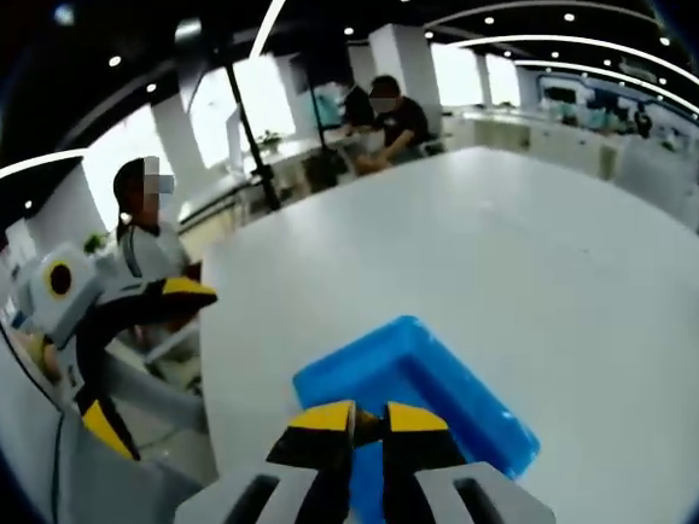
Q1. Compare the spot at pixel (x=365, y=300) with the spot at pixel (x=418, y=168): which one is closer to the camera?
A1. spot at pixel (x=365, y=300)

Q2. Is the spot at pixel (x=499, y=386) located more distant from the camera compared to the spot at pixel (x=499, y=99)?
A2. No.

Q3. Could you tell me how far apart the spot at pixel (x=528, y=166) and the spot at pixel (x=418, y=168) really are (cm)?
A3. 39.3

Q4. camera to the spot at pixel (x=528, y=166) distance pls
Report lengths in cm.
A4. 67.1

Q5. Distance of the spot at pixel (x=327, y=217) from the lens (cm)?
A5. 58.9

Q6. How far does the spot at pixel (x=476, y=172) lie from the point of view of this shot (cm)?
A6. 67.0

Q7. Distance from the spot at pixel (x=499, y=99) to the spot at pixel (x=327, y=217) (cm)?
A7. 545.0

